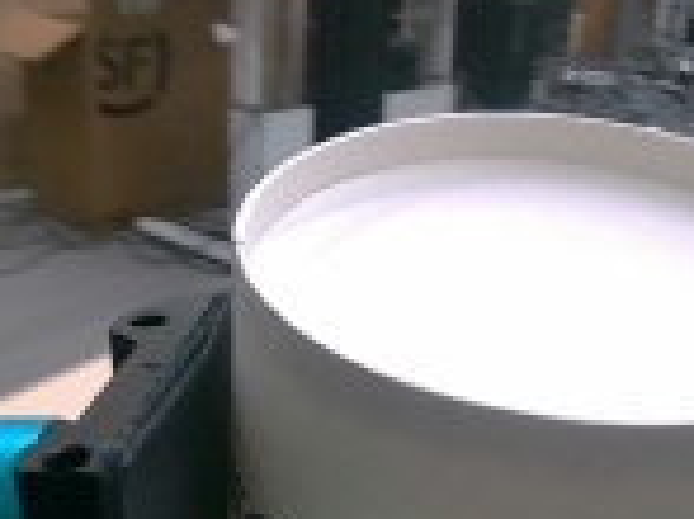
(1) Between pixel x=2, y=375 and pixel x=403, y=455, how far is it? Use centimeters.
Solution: My estimate is 203.9 cm.
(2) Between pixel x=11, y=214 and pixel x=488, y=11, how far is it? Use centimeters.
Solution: My estimate is 222.1 cm.
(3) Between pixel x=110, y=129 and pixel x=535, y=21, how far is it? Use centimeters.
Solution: My estimate is 243.5 cm.
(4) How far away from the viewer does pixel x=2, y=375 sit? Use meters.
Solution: About 1.997 m.
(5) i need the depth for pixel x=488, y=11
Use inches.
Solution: It's roughly 167.8 in from the lens.
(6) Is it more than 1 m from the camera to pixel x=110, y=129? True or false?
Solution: true
